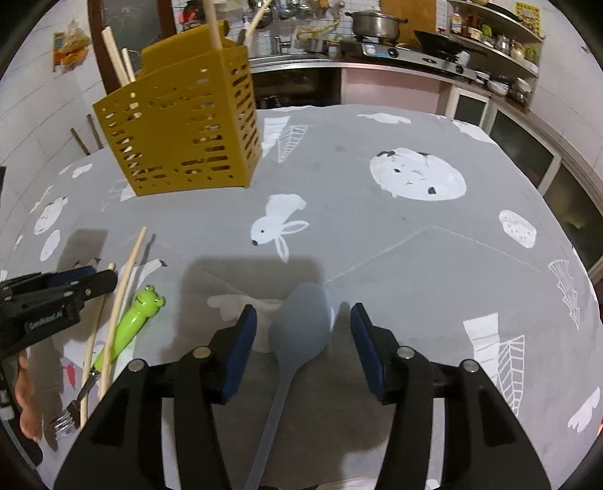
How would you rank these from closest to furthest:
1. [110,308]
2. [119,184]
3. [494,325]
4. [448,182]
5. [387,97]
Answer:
[494,325] < [110,308] < [448,182] < [119,184] < [387,97]

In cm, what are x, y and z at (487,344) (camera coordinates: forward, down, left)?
(10.7, 6.4, -12.3)

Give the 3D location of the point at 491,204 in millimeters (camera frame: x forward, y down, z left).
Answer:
(185, -47, -203)

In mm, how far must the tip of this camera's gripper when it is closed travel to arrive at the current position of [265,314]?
24

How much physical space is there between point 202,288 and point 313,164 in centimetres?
15.5

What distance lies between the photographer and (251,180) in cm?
21.4

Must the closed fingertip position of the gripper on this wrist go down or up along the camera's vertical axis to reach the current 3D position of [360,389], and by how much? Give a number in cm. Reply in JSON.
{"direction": "down", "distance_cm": 4.0}

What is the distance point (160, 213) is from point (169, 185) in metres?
0.035

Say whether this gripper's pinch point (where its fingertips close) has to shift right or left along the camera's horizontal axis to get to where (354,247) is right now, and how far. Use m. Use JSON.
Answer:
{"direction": "right", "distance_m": 0.036}

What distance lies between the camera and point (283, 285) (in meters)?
0.147

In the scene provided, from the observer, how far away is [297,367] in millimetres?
114

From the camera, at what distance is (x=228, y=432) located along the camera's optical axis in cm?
9.1

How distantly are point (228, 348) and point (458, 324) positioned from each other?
0.136 m

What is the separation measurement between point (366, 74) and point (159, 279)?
3.435ft

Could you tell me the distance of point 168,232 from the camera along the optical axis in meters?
0.180

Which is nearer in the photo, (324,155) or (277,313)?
(277,313)

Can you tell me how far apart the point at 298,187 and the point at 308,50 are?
1.303 m

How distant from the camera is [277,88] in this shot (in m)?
0.819

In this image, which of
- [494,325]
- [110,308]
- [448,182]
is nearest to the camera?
[494,325]

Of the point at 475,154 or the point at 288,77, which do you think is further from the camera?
the point at 288,77

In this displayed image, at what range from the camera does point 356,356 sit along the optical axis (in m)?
0.117

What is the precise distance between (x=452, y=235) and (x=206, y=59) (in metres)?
0.235

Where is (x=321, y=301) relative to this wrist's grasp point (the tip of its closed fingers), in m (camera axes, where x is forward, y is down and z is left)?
(0.004, -0.005, -0.010)

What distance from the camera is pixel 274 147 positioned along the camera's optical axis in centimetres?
24.7

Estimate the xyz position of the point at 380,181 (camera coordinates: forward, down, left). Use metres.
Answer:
(0.203, -0.062, -0.073)

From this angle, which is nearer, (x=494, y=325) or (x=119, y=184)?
(x=494, y=325)

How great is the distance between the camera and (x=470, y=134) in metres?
0.281
